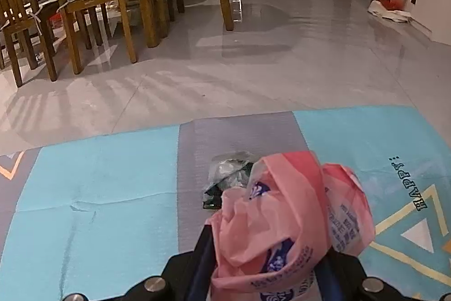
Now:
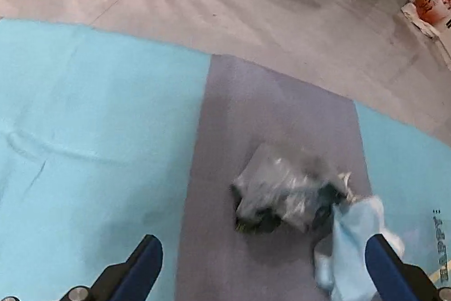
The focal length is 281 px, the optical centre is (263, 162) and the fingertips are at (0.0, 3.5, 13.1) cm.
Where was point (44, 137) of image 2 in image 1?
[93, 199]
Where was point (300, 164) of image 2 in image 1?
[228, 159]
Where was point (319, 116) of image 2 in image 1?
[264, 132]
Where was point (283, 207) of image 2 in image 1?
[229, 185]
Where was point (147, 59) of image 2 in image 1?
[143, 141]
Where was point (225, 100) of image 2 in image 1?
[192, 147]
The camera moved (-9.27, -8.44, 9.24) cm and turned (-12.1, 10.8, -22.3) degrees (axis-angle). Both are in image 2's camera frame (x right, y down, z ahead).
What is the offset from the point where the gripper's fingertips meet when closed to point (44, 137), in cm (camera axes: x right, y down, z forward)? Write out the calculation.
Same point in image 1: (93, 199)
Lens distortion: noticeable, but triangulation still works here
Corrected for the turn = (93, 199) rotated by (12.1, -10.8, 22.3) degrees = (17, 51)
Disparity in y = 51 - 137 = -86 px
Pixels from centre = 51 - 162 = -111 px
Depth = (focal length · move down - pixels from centre · move ahead) / disparity = (281 · (-8.44) - (-111) · 9.24) / (-86) = (-2371.64 - (-1025.64)) / (-86) = -1346 / (-86) = 15.7 cm
Right of the camera ≈ -16.0 cm
Down from the camera ≈ -1.8 cm
Offset = (right, down, depth) - fingertips = (-16.0, -1.8, 15.7) - (0.0, 3.5, 13.1) = (-16.0, -5.3, 2.6) cm
If I closed now, would that point be between the fingertips? no
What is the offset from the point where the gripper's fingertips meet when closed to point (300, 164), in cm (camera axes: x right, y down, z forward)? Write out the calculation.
Same point in image 1: (228, 159)
Lens distortion: small
Corrected for the turn = (228, 159) rotated by (12.1, -10.8, 22.3) degrees = (188, 74)
Disparity in x = 188 - 300 = -112 px
Pixels from centre = 188 - 263 = -75 px
Depth = (focal length · move right - pixels from centre · move ahead) / disparity = (281 · (-9.27) - (-75) · 9.24) / (-112) = (-2604.87 - (-693)) / (-112) = -1911.87 / (-112) = 17.1 cm
Right of the camera = (x - centre x) · depth / focal length = (300 - 263) · 17.1 / 281 = 2.3 cm
Down from the camera = (y - centre y) · depth / focal length = (164 - 162) · 17.1 / 281 = 0.1 cm
Offset = (right, down, depth) - fingertips = (2.3, 0.1, 17.1) - (0.0, 3.5, 13.1) = (2.3, -3.4, 4.0) cm
If I closed now, would that point be between the fingertips? no
